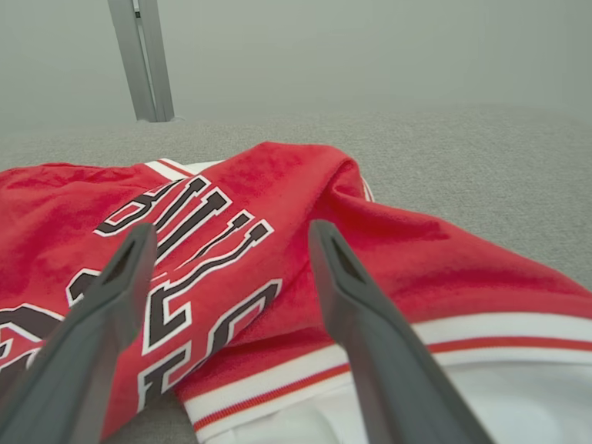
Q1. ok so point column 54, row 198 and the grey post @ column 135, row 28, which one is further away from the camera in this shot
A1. It would be the grey post @ column 135, row 28.

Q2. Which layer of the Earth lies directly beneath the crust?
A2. The mantle lies directly beneath the Earth's crust.

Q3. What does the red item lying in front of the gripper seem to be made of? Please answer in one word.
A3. Fabric

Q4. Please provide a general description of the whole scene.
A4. A red garment with black and white lettering and white striped trim lies crumpled on a grey surface, with some white material at the lower right. Two dark, blurred gripper fingers extend into the foreground. A pale wall and a grey upright post are visible in the background.

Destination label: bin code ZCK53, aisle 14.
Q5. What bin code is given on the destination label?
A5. The bin code given on the label is ZCK53.

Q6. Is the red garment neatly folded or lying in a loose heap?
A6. The red garment is lying in a loose, crumpled heap.

